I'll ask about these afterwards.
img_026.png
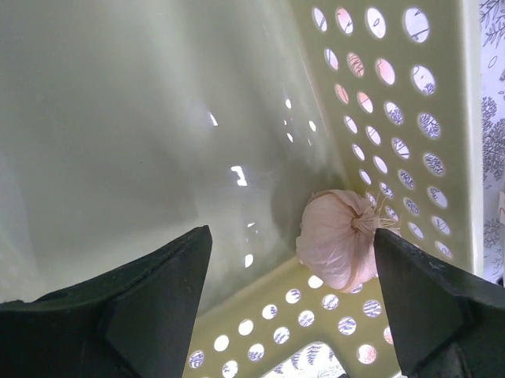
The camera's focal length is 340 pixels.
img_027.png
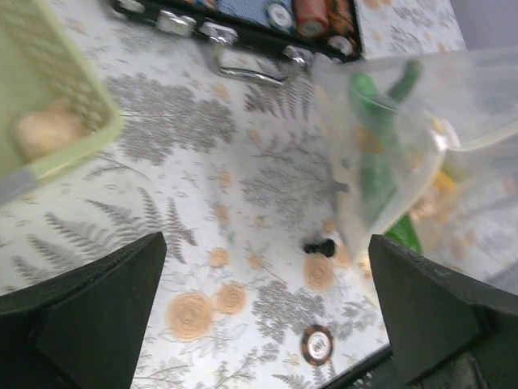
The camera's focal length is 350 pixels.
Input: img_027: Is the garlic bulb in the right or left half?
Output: left
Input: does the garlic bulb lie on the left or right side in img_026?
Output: right
